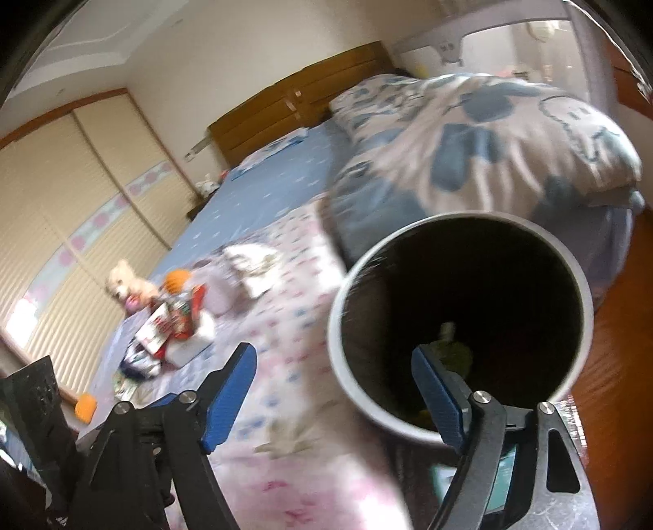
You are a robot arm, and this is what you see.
shallower of the spot at <238, 172> and the spot at <419, 147>: The spot at <419, 147>
the spot at <356, 237> camera depth: 32.5 cm
the spot at <262, 260> depth from viewpoint: 30.3 cm
depth to the spot at <138, 228>: 162.2 cm
Euclidean distance the spot at <325, 281> to the spot at <170, 144>: 282.8 cm
depth margin the spot at <170, 144> over the spot at <325, 281>: 170.9 cm
